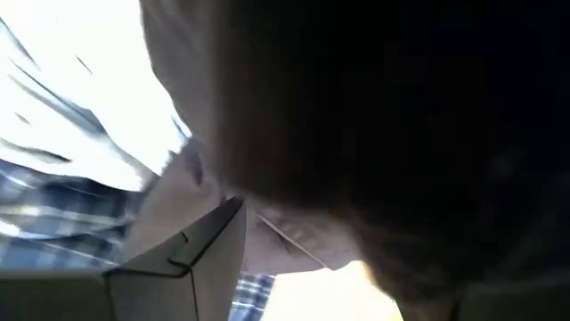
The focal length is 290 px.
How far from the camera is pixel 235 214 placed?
3.31 inches

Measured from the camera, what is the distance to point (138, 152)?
170 mm

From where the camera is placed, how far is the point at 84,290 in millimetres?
34

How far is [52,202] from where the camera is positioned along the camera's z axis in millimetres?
175

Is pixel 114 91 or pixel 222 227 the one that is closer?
pixel 222 227

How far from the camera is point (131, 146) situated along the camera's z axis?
16.7cm

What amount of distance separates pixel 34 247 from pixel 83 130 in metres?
0.080

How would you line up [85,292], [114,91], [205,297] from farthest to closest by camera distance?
[114,91], [205,297], [85,292]

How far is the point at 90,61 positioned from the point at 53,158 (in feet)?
0.226

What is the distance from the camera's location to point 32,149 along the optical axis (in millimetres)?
163

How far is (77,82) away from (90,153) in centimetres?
4.5

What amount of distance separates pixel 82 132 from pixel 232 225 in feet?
0.437

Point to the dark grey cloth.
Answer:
[374, 116]

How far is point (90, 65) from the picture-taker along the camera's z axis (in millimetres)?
137

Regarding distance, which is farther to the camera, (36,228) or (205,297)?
(36,228)

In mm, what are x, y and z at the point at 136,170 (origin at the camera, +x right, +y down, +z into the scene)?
(-91, 6, 181)

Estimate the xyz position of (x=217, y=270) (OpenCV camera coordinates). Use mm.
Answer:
(-16, 27, 70)

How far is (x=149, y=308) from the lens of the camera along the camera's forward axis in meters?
0.041
